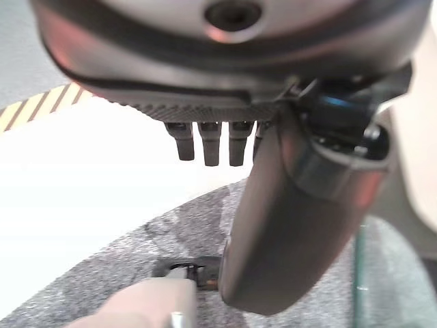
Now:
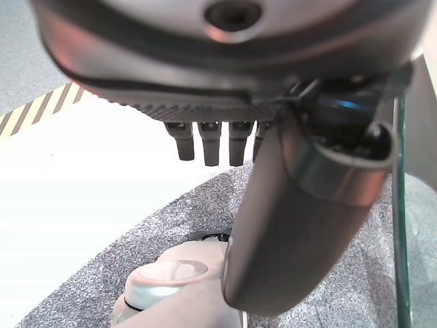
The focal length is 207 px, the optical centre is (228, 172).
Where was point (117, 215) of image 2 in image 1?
[84, 236]
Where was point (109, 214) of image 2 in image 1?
[75, 234]
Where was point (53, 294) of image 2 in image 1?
[5, 320]
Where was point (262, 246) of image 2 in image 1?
on the gripper
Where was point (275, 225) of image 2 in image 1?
on the gripper
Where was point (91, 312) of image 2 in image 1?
out of view
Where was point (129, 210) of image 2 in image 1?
[97, 232]
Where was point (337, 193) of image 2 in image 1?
on the gripper
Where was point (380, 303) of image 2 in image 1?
out of view
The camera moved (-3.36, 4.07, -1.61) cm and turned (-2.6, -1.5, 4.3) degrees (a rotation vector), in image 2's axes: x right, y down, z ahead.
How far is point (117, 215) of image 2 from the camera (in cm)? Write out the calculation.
Match in image 1: (84, 236)
Lens distortion: small
Without the rotation = (84, 236) rotated by (2.6, 1.5, -4.3) degrees = (98, 235)
Disparity in y = 235 - 215 = 20 px
Pixels from centre = 235 - 172 = 63 px
Depth = (focal length * move down - pixels from centre * move ahead) / disparity = (207 * 4.07 - 63 * (-1.61)) / 20 = (842.49 - (-101.43)) / 20 = 943.92 / 20 = 47.2 cm
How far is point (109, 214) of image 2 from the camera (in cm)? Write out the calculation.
Match in image 1: (75, 234)
Lens distortion: small
Without the rotation = (75, 234) rotated by (2.6, 1.5, -4.3) degrees = (90, 234)
Disparity in y = 234 - 214 = 20 px
Pixels from centre = 234 - 172 = 62 px
Depth = (focal length * move down - pixels from centre * move ahead) / disparity = (207 * 4.07 - 62 * (-1.61)) / 20 = (842.49 - (-99.82)) / 20 = 942.31 / 20 = 47.1 cm
